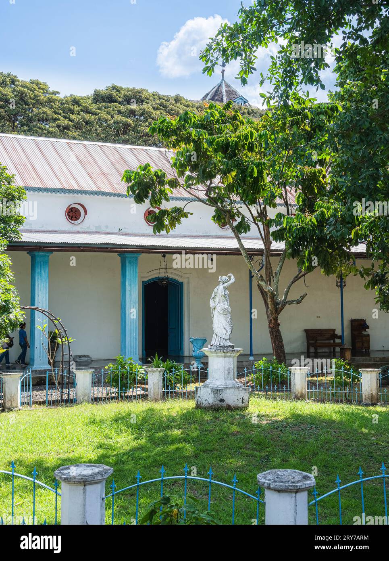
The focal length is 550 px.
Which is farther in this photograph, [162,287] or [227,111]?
[162,287]

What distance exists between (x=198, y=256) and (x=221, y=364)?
24.9 ft

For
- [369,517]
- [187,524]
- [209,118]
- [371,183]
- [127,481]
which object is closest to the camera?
[187,524]

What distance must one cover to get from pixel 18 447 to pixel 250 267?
22.3 feet

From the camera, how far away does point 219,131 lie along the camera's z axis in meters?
11.2

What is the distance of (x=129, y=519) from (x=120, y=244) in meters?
8.96

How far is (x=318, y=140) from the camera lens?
408 inches

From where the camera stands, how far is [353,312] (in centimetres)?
1897

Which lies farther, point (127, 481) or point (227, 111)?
point (227, 111)

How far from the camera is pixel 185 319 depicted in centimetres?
1677

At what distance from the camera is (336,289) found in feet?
61.6

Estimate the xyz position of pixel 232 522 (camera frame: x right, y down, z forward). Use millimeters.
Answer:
(304, 1916, 4398)

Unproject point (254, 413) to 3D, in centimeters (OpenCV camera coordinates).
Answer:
(95, 211, 878)

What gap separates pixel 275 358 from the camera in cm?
1291

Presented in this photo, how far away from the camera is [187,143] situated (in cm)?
1100

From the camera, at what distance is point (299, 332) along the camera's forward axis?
59.8ft

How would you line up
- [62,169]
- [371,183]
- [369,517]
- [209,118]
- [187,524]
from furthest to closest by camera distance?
[62,169] → [209,118] → [371,183] → [369,517] → [187,524]

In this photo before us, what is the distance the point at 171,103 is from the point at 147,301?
825 inches

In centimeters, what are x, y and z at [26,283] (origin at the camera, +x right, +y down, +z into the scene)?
(-445, 9, 1470)

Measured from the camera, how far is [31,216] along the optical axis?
581 inches

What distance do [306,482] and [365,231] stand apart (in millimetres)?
7207

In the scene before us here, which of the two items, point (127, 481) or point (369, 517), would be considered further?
point (127, 481)

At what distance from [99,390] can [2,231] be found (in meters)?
3.92
